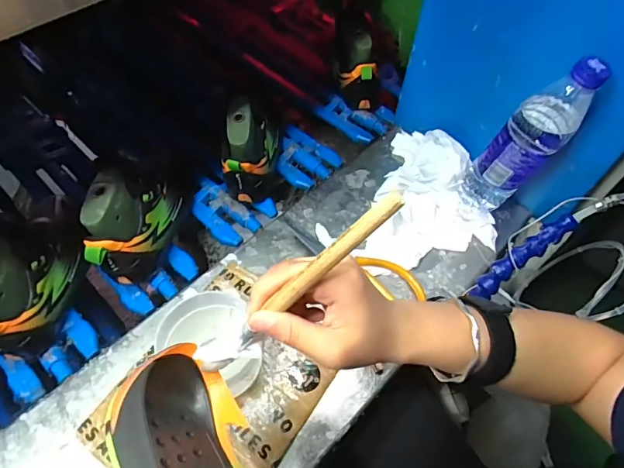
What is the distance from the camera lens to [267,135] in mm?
640

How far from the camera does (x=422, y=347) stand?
30.2 cm

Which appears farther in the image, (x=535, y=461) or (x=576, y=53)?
(x=535, y=461)

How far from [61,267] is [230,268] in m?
0.199

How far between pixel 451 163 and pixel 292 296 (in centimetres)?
43.2

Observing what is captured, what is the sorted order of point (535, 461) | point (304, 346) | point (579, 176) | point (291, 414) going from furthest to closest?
point (535, 461)
point (579, 176)
point (291, 414)
point (304, 346)

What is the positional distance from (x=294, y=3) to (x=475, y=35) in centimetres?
55.1

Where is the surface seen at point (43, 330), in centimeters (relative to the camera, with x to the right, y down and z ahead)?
(-29.6, 10.6, 48.3)

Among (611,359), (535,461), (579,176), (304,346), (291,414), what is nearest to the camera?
(304,346)

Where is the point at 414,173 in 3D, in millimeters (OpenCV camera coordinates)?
(141, -84, 606)

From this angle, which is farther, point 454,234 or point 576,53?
point 454,234

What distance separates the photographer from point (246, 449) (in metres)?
0.417

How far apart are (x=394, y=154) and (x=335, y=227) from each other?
173 millimetres

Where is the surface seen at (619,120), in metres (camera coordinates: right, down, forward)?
(0.321, -0.118, 0.458)

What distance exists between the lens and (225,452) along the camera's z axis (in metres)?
0.288

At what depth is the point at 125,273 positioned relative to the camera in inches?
20.31

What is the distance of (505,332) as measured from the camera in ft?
1.055

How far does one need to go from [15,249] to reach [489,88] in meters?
0.574

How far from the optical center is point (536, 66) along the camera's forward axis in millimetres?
498

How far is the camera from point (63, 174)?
0.679m

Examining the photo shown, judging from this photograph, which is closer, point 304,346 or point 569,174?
point 304,346

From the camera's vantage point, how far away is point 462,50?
0.542m

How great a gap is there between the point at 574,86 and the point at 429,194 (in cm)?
20.1
